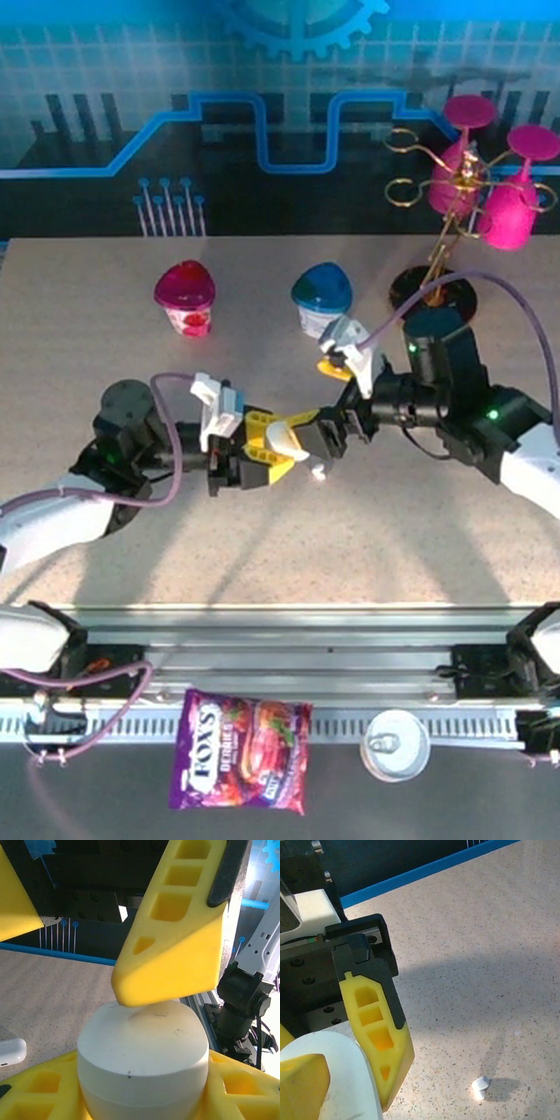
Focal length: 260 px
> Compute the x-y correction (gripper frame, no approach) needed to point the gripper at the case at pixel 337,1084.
left: 4.6 cm; down: 1.3 cm
